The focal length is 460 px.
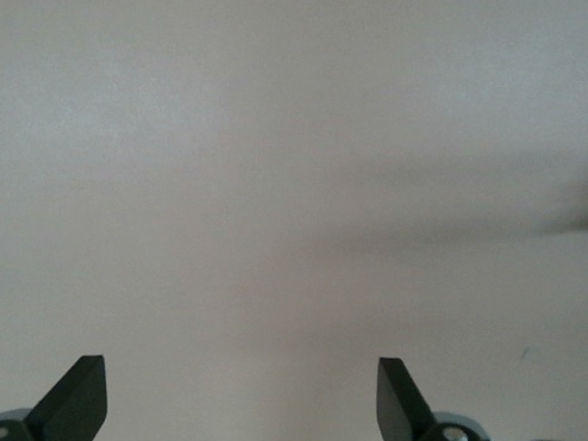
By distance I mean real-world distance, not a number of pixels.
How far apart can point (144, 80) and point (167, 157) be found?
0.335ft

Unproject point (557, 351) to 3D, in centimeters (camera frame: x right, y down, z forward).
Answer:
(37.3, 18.5, 67.4)

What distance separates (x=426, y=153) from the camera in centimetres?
61.2

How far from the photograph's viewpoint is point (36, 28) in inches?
21.90

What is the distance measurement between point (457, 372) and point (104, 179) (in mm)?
560

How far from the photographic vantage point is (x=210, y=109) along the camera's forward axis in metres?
0.59

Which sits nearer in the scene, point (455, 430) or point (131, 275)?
point (455, 430)

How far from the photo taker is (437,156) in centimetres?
61.4

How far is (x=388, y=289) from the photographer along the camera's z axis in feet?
2.12

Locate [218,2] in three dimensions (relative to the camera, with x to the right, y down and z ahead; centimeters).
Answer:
(-9.5, -27.1, 56.3)

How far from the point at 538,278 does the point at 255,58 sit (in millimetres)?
485

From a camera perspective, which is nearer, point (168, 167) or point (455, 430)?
point (455, 430)

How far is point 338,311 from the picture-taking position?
2.125 ft

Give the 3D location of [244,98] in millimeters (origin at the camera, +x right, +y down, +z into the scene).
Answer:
(-64, -157, 586)

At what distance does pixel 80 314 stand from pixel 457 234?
1.743 feet

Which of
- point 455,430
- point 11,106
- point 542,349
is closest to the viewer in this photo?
point 455,430

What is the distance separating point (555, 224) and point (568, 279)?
82 millimetres

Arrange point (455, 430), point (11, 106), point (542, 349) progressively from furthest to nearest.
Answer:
point (542, 349)
point (11, 106)
point (455, 430)

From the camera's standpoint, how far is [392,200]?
622 mm

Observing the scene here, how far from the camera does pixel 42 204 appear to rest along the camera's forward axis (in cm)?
59.9

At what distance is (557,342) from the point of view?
2.204 ft

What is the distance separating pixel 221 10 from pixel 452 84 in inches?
12.13
